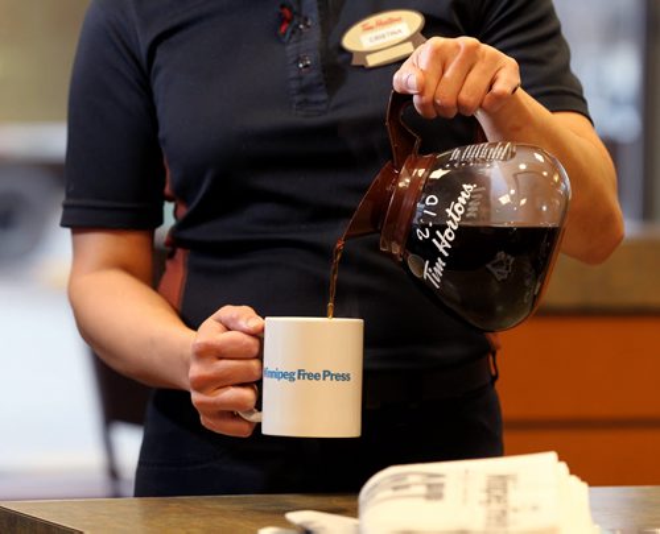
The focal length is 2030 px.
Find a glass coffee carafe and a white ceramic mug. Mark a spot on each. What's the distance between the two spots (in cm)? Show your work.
Glass coffee carafe: at (467, 223), depth: about 160.2 cm
White ceramic mug: at (312, 377), depth: about 162.4 cm
Difference across the image: about 17.4 cm
Depth difference = 162.4 - 160.2 = 2.2 cm
Total distance = sqrt(difference across the image^2 + depth difference^2) = sqrt(17.4^2 + 2.2^2) = 17.5 cm
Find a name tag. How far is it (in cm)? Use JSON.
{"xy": [384, 37], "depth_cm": 188.1}
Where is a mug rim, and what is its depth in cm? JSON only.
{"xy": [313, 319], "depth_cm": 161.6}
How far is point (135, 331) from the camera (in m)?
1.90
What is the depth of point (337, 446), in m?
1.84
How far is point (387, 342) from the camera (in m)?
1.85
